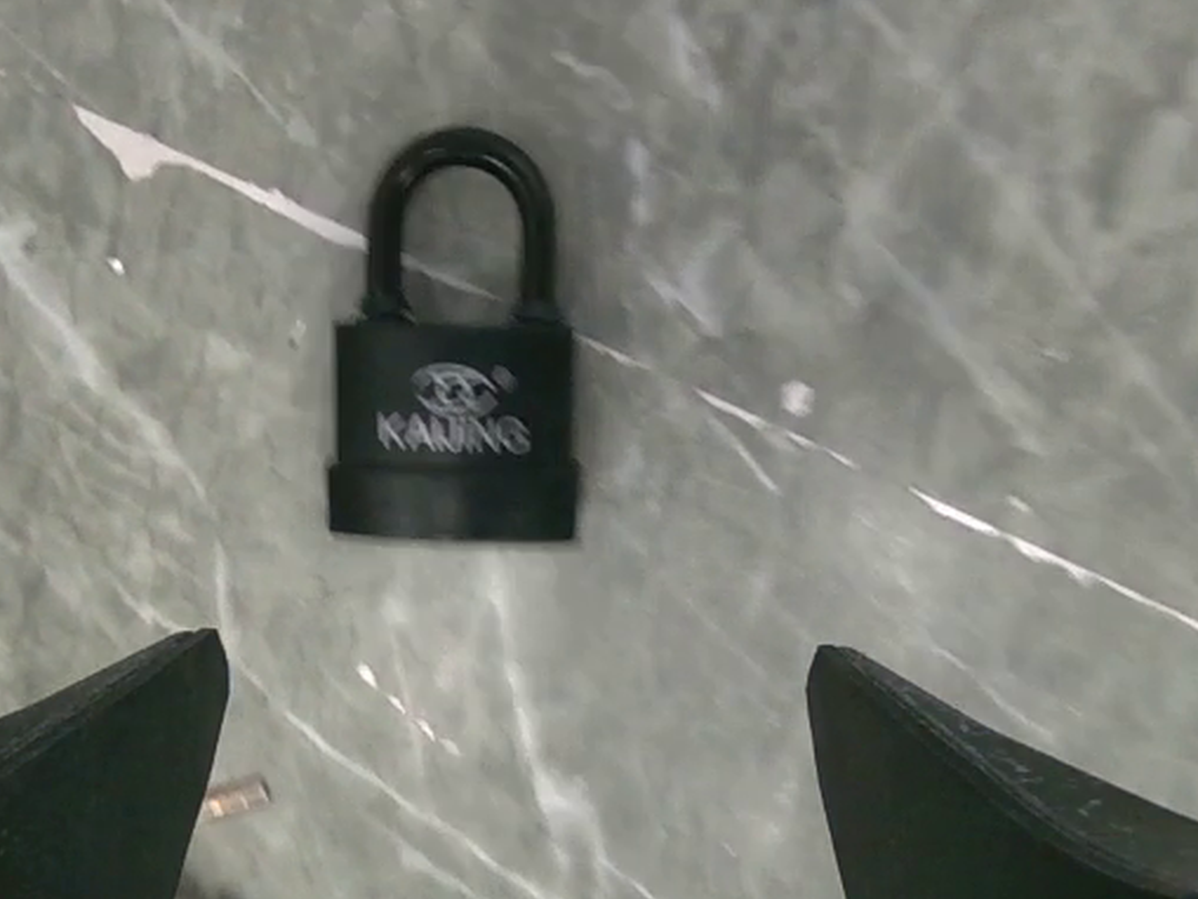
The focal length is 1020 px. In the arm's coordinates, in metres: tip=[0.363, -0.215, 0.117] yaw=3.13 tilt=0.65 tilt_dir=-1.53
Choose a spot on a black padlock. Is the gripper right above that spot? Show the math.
Black padlock: at (453, 467)
Spot straight below the gripper: (546, 536)
Error right in the image ≈ -0.020 m
Error up in the image ≈ 0.016 m
Image right, in the arm's axes = (cos(yaw), sin(yaw)) = (cos(3.13), sin(3.13)) = (-1.000, 0.012)
Image up, in the arm's axes = (-sin(yaw), cos(yaw)) = (-0.012, -1.000)
Move = error right × image right + error up × image up = -0.020 × (-1.000, 0.012) + 0.016 × (-0.012, -1.000) = (0.020, -0.016) m
Goal = tip + move = (0.363, -0.215) + (0.020, -0.016) = (0.383, -0.231) m
Length of the move = √(0.020² + (-0.016)²) = 0.026 m
Lined up (within 0.02 m)? 0.026 ≥ 0.02, so no
